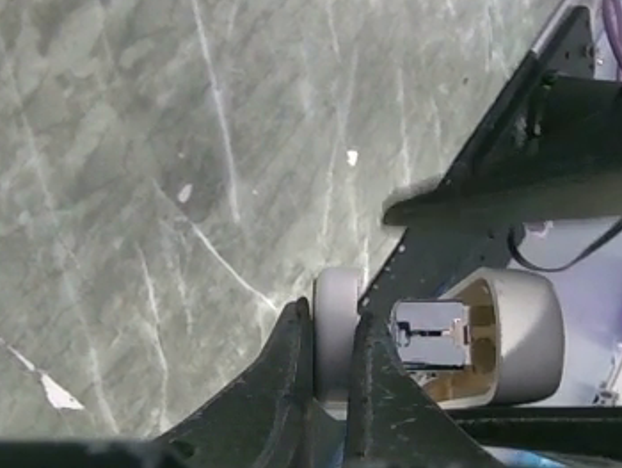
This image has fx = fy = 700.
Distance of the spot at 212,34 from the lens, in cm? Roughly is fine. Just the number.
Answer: 27
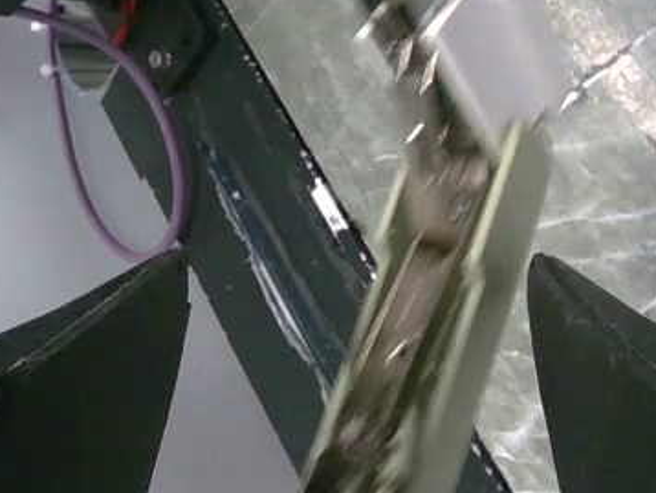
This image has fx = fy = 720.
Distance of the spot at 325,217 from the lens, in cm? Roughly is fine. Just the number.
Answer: 36
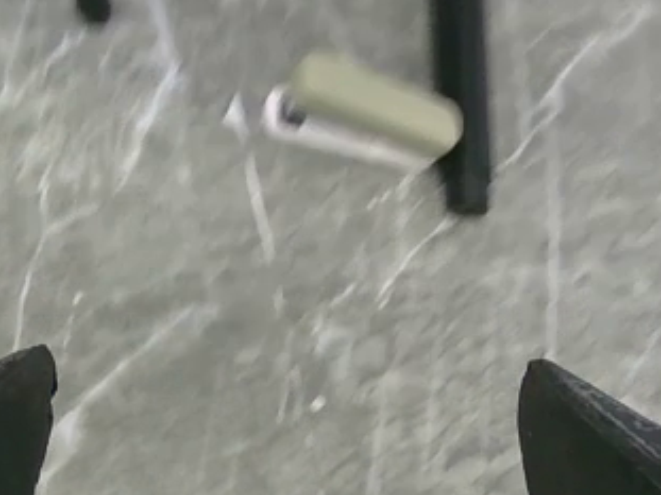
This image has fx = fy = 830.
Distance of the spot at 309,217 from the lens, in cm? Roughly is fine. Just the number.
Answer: 45
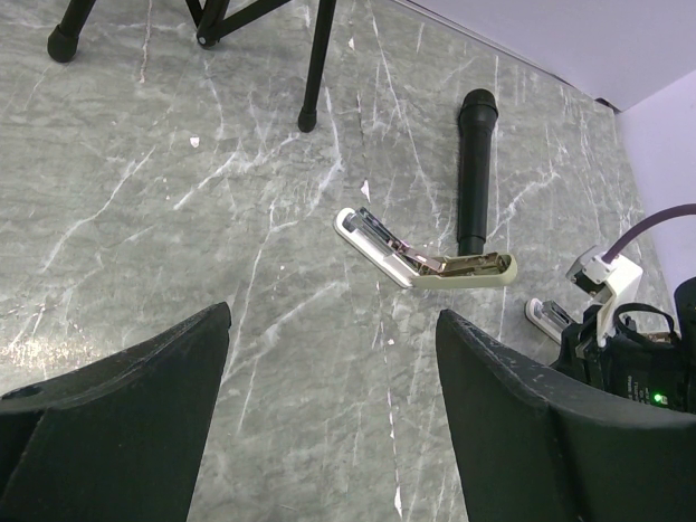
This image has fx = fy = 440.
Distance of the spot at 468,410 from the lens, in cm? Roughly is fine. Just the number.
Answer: 11
